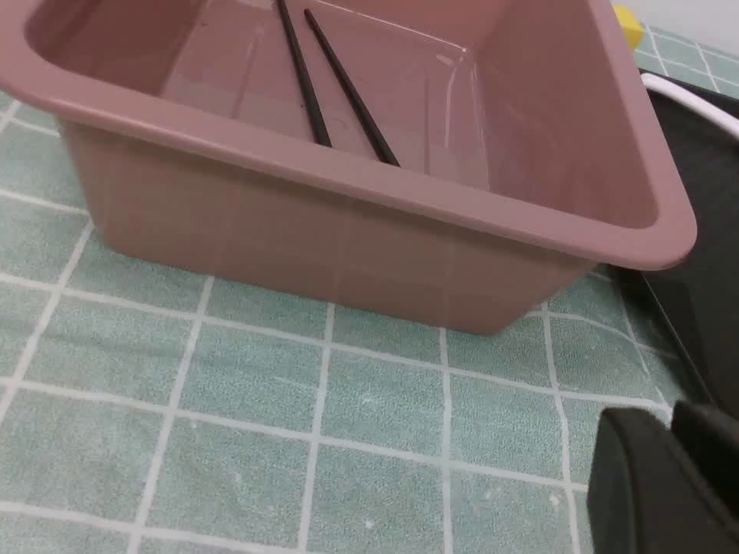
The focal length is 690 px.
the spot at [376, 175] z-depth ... 19.3 centimeters
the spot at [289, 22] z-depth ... 39.2 centimeters
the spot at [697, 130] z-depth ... 45.1 centimeters
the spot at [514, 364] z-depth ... 27.6 centimeters
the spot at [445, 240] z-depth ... 21.8 centimeters
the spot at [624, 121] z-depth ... 26.4 centimeters
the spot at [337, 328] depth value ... 26.1 centimeters
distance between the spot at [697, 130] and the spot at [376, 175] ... 34.1 centimeters
